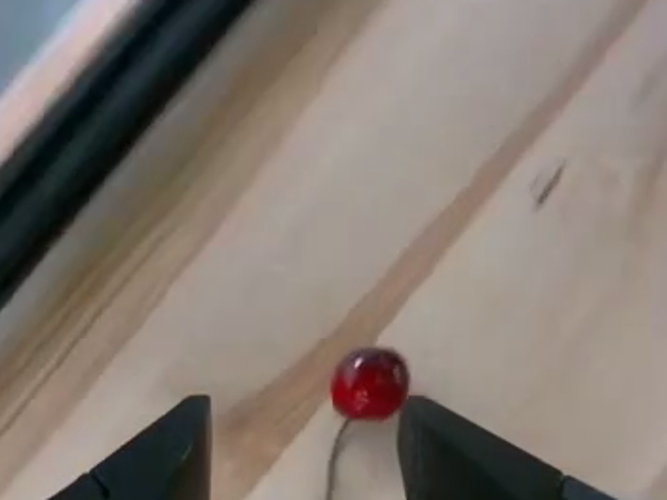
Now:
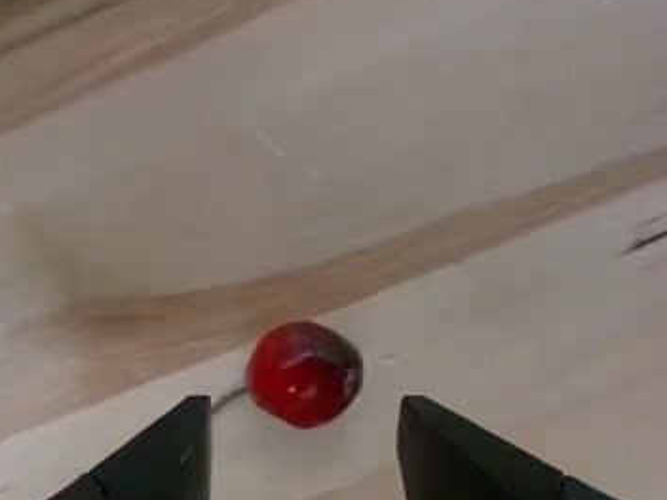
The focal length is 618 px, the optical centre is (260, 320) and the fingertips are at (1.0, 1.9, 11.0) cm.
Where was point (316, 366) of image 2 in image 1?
[368, 367]
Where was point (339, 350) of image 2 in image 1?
[382, 354]
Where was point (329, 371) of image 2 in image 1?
[380, 369]
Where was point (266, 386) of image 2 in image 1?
[344, 399]
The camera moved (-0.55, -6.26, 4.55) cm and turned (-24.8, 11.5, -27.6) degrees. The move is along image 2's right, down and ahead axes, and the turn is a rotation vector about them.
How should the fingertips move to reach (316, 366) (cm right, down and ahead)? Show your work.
Same point in image 1: (368, 367)
Lens distortion: small
Corrected for the turn = (368, 367) rotated by (24.8, -11.5, 27.6) degrees = (279, 118)
Parallax in y = 118 - 366 = -248 px
Pixels from centre = 118 - 320 = -202 px
Depth = (focal length · move down - pixels from centre · move ahead) / parallax = (618 · (-6.26) - (-202) · 4.55) / (-248) = (-3868.68 - (-919.1)) / (-248) = -2949.58 / (-248) = 11.9 cm
Right of the camera = (x - centre x) · depth / focal length = (316 - 260) · 11.9 / 618 = 1.1 cm
Down from the camera = (y - centre y) · depth / focal length = (366 - 320) · 11.9 / 618 = 0.9 cm
Offset = (right, down, depth) - fingertips = (1.1, 0.9, 11.9) - (1.0, 1.9, 11.0) = (0.1, -1.0, 0.9) cm
Is that point where the fingertips would close? maybe
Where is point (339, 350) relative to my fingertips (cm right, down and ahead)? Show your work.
Same point in image 1: (382, 354)
Lens distortion: small
Corrected for the turn = (382, 354) rotated by (24.8, -11.5, 27.6) degrees = (298, 113)
Parallax in y = 113 - 350 = -237 px
Pixels from centre = 113 - 320 = -207 px
Depth = (focal length · move down - pixels from centre · move ahead) / parallax = (618 · (-6.26) - (-207) · 4.55) / (-237) = (-3868.68 - (-941.85)) / (-237) = -2926.83 / (-237) = 12.3 cm
Right of the camera = (x - centre x) · depth / focal length = (339 - 260) · 12.3 / 618 = 1.6 cm
Down from the camera = (y - centre y) · depth / focal length = (350 - 320) · 12.3 / 618 = 0.6 cm
Offset = (right, down, depth) - fingertips = (1.6, 0.6, 12.3) - (1.0, 1.9, 11.0) = (0.6, -1.3, 1.3) cm
Is that point where the fingertips would close? no
